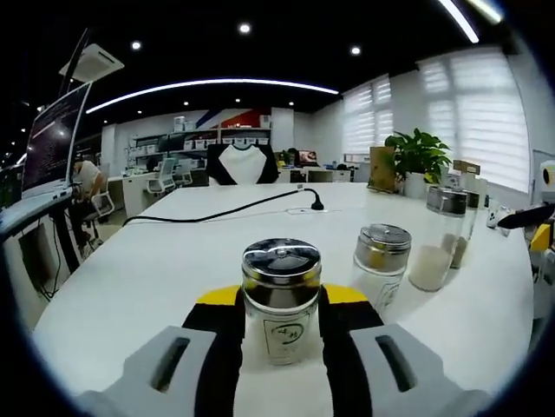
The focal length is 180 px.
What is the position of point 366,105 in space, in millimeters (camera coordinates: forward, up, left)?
(3042, 2066, -1702)

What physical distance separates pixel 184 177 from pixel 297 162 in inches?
100.85

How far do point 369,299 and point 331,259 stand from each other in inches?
5.46

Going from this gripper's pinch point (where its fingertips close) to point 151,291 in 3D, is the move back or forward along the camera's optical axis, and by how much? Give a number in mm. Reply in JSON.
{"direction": "forward", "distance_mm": 29}

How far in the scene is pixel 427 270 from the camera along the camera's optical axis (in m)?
0.152

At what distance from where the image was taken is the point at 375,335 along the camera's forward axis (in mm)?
51

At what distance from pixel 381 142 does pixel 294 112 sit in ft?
10.661

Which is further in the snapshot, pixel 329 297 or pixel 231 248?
pixel 231 248

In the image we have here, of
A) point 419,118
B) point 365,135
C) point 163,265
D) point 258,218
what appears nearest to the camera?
point 163,265

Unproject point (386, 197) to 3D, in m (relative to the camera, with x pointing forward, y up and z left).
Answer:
(0.729, 0.040, -0.465)

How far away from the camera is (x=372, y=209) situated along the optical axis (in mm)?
528

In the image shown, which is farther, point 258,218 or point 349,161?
point 349,161

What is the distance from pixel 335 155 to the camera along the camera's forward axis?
4.479 metres

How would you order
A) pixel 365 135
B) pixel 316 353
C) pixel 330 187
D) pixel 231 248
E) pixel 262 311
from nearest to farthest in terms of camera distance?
1. pixel 262 311
2. pixel 316 353
3. pixel 231 248
4. pixel 330 187
5. pixel 365 135

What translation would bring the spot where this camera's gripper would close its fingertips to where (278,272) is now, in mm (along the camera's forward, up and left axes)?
(-43, 20, 0)

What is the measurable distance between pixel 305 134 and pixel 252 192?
5.116m

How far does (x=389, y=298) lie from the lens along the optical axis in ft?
0.369

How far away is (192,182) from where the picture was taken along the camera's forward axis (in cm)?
396.9

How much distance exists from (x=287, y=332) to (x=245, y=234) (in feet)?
0.872

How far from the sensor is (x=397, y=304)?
5.75 inches

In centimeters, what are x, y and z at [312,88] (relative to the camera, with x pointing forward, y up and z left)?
(332.9, 256.8, -63.5)

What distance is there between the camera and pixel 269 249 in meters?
0.101

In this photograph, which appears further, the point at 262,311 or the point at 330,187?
the point at 330,187

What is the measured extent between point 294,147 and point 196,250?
5.413m

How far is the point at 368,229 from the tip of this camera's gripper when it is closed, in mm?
75

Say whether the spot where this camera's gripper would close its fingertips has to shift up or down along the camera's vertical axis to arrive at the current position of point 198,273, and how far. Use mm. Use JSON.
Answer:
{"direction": "down", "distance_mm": 36}

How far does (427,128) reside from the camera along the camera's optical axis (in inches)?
71.05
